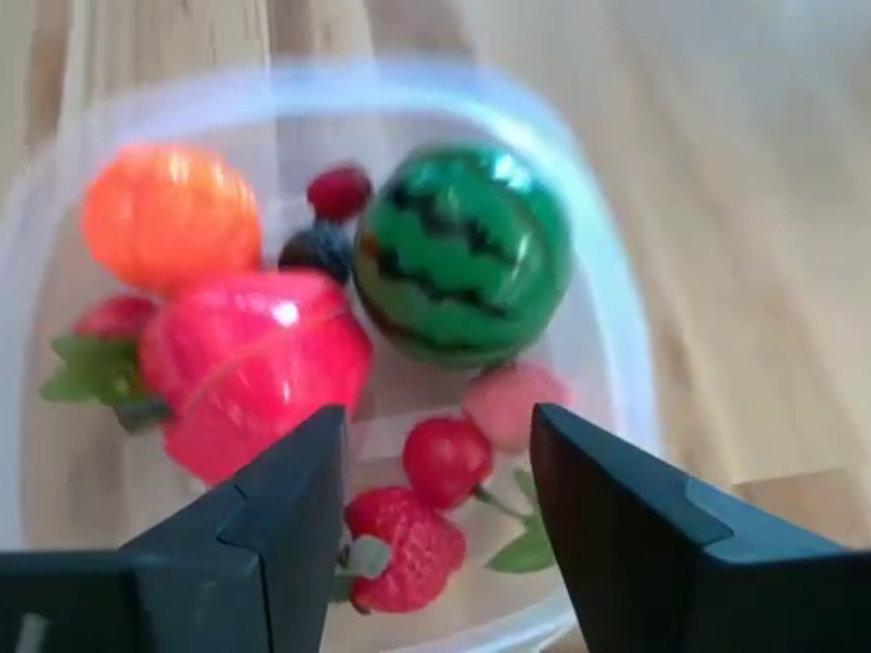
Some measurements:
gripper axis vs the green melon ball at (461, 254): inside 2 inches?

Yes

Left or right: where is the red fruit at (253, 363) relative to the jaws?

Left

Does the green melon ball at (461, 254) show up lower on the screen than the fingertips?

No

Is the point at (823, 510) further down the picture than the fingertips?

Yes

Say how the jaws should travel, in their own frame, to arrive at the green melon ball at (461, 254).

Right: 0.3 inches, up: 0.9 inches, forward: 1.6 inches

